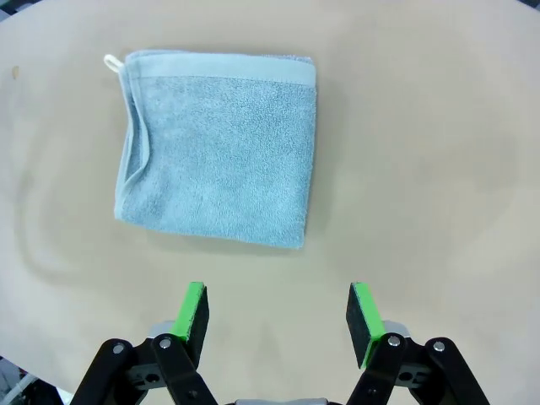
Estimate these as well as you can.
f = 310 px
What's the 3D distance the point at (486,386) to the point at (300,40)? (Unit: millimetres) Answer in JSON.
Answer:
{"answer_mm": 476}
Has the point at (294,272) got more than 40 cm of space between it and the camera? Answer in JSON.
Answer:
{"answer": false}
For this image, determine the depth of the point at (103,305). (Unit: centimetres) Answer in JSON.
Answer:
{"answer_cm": 31.7}
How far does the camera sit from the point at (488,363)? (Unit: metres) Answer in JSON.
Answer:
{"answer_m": 0.281}
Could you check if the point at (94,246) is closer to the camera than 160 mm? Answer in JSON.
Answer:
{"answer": false}
